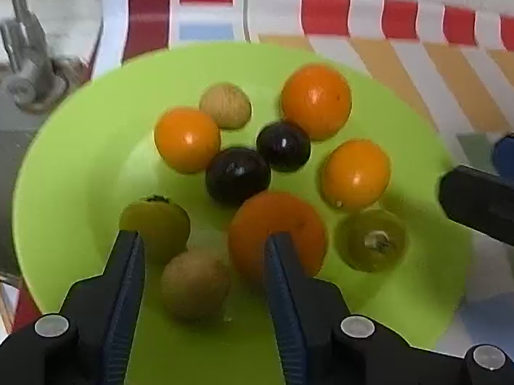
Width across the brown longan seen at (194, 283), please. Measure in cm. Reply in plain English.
I'd estimate 2.8 centimetres.
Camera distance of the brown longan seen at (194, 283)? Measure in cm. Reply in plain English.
About 15.9 centimetres from the camera.
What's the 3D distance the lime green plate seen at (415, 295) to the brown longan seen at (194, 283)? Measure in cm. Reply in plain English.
Roughly 9.4 centimetres.
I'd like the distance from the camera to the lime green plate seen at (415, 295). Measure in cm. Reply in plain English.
About 16.4 centimetres.
